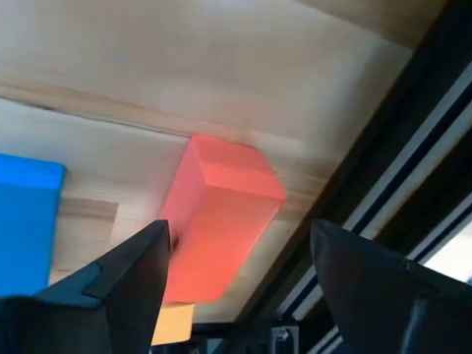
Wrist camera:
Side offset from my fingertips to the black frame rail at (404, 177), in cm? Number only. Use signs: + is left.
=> -6.4
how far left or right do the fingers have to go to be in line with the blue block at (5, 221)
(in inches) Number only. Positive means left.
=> +3.0
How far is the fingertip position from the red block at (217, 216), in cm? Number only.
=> 1.3
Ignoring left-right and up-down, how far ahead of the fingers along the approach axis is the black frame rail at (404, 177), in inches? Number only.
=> 0.8
